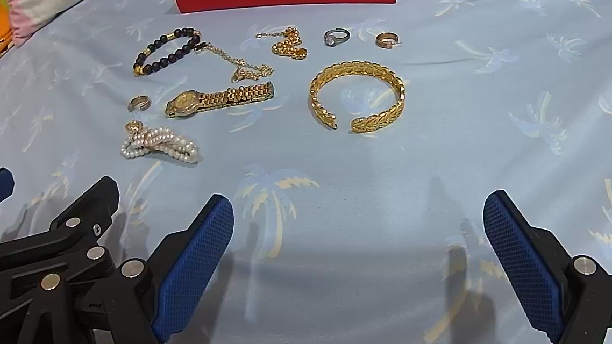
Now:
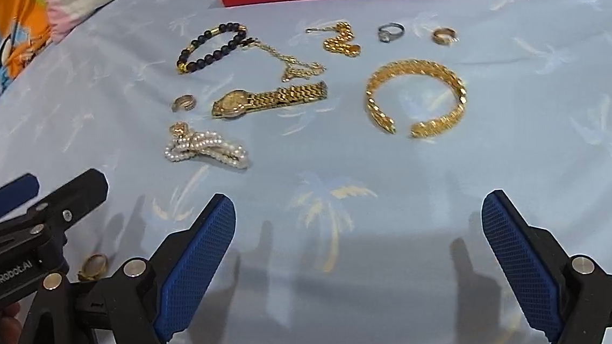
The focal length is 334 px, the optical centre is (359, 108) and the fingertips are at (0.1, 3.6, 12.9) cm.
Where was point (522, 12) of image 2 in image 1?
[467, 17]
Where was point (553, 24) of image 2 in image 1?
[497, 28]
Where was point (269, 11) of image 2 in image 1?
[222, 17]
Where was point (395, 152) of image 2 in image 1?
[337, 145]
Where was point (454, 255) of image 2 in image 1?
[397, 241]
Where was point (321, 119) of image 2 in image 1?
[268, 117]
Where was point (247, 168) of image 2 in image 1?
[197, 163]
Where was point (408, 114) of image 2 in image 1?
[350, 111]
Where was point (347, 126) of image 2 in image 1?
[292, 122]
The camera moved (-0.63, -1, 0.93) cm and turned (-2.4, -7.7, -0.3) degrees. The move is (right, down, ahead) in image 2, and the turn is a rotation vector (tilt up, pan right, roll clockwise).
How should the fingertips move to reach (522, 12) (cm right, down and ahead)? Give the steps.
Match in image 1: (467, 17)
Lens distortion: too large to triangulate
Estimated depth ≈ 25.2 cm
Right of the camera ≈ 13.9 cm
Down from the camera ≈ -8.2 cm
Offset = (right, down, depth) − fingertips = (13.9, -8.2, 25.2) − (0.1, 3.6, 12.9) = (13.8, -11.8, 12.3) cm
Would the fingertips close on that exact spot? no
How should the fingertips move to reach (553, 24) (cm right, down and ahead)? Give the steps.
Match in image 1: (497, 28)
Lens distortion: too large to triangulate
Estimated depth ≈ 23.5 cm
Right of the camera ≈ 16.0 cm
Down from the camera ≈ -6.9 cm
Offset = (right, down, depth) − fingertips = (16.0, -6.9, 23.5) − (0.1, 3.6, 12.9) = (15.9, -10.5, 10.6) cm
Would the fingertips close on that exact spot? no
